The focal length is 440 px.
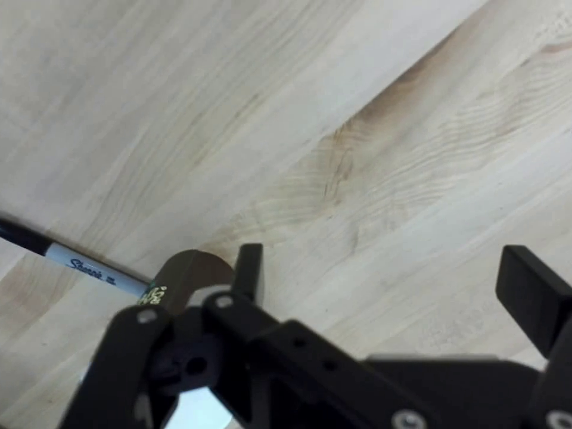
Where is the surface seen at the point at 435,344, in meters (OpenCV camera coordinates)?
(0.130, 0.113, 0.375)

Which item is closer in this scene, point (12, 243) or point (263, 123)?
point (263, 123)

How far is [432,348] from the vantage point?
0.378 meters

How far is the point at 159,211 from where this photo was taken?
32.1cm

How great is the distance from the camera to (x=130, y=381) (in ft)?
0.287

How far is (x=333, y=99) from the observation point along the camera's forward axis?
27.3cm

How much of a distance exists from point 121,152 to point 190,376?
22.0 centimetres

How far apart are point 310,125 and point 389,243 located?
10.9 cm

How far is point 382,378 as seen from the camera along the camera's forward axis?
7.8cm

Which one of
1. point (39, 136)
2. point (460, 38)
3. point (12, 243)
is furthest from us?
point (12, 243)

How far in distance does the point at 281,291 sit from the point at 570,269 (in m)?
0.224

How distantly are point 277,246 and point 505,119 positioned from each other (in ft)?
0.584

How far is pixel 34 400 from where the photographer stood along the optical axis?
444mm

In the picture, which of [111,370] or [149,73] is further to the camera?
[149,73]

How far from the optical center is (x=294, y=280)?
1.136 ft

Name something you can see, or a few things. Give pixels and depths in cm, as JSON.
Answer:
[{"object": "marker", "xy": [86, 267], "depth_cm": 33.3}, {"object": "cup", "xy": [188, 274], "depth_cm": 30.0}]

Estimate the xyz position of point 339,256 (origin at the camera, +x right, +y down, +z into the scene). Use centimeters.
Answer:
(4.1, 3.2, 33.2)

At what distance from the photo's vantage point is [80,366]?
0.413 meters
